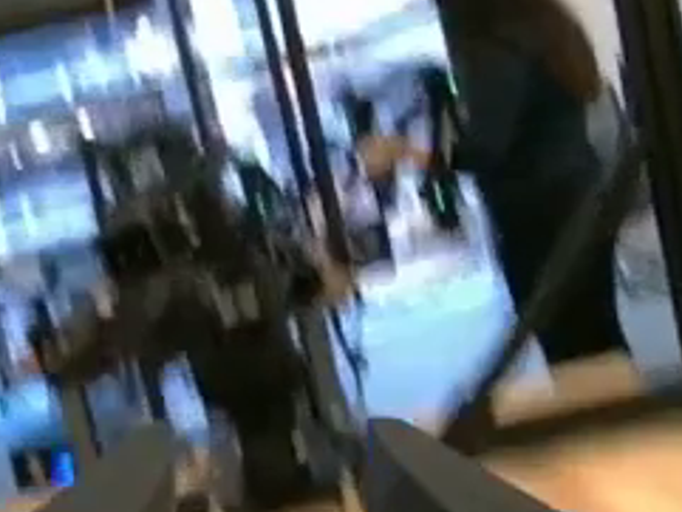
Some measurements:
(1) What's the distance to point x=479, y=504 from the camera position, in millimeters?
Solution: The z-distance from the camera to point x=479, y=504 is 83mm.
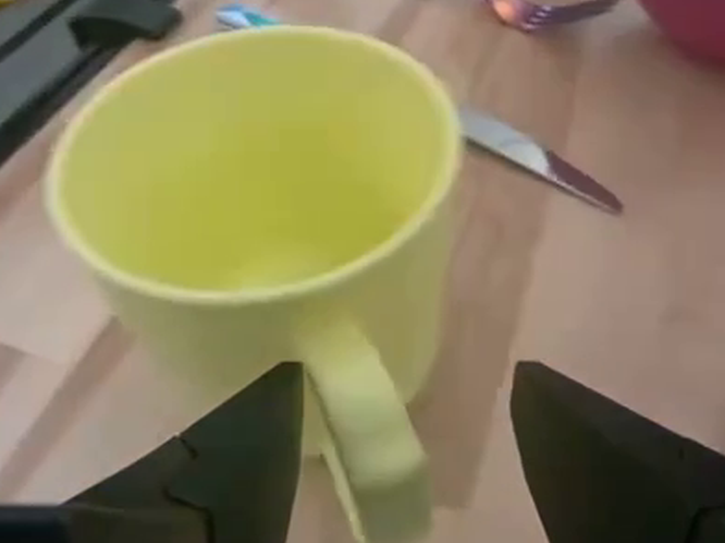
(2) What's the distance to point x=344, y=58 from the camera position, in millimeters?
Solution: The z-distance from the camera to point x=344, y=58 is 155mm.
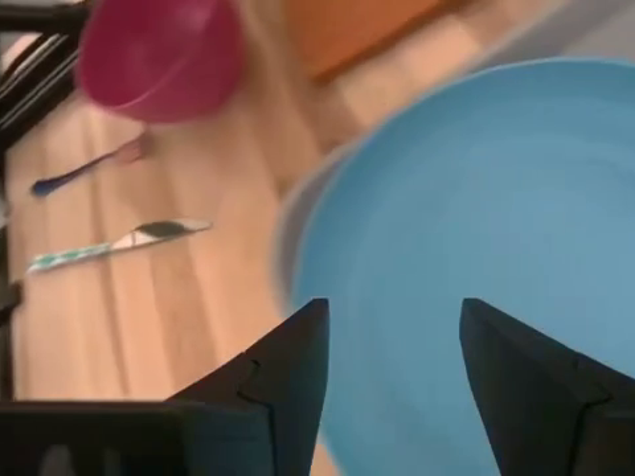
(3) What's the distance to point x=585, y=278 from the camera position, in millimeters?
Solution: The z-distance from the camera to point x=585, y=278 is 209mm.
